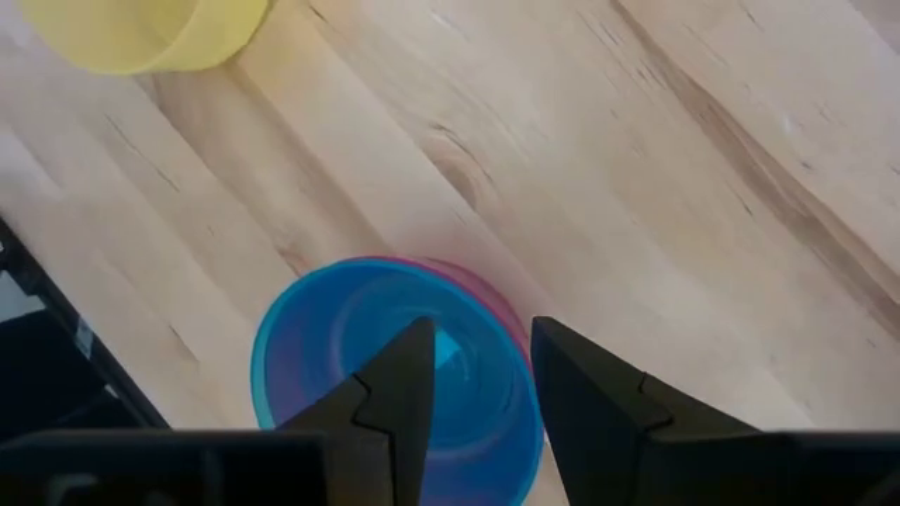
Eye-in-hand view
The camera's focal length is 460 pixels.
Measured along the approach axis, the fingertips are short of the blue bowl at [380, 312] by 9.2 cm.
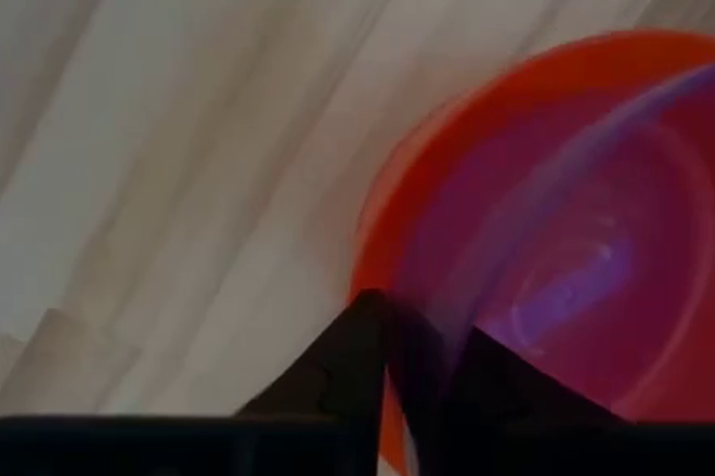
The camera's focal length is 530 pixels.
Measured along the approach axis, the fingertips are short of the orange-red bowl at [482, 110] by 2.3 cm.
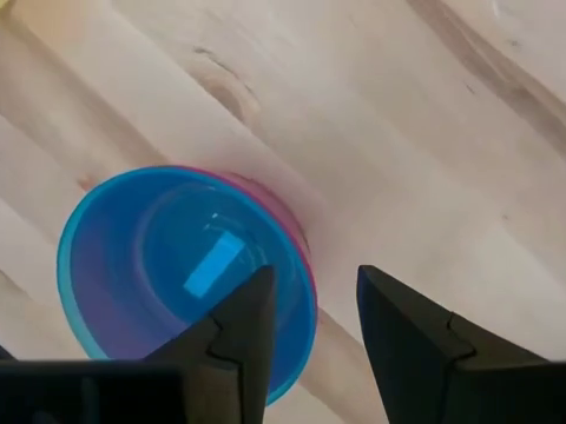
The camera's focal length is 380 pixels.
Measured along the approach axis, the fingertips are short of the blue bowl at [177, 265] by 8.8 cm.
